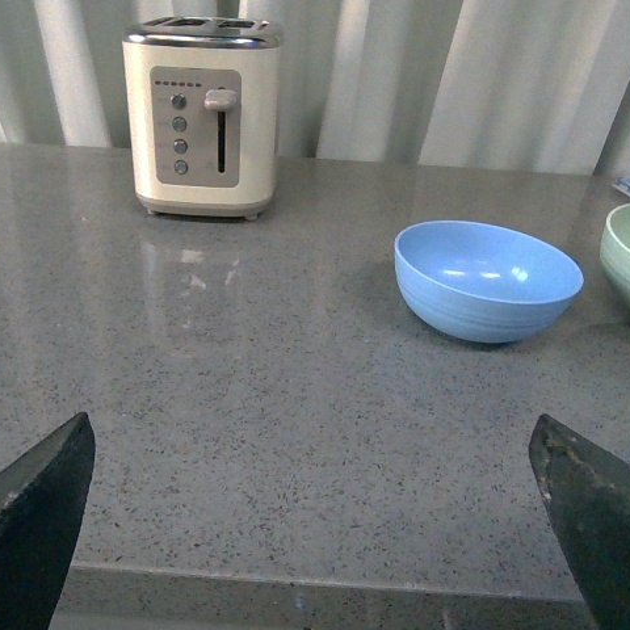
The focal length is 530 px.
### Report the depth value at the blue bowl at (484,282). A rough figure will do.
~17 in

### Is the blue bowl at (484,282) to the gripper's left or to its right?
right

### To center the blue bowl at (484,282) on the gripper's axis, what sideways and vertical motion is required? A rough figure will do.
right by 7 in, then down by 5 in

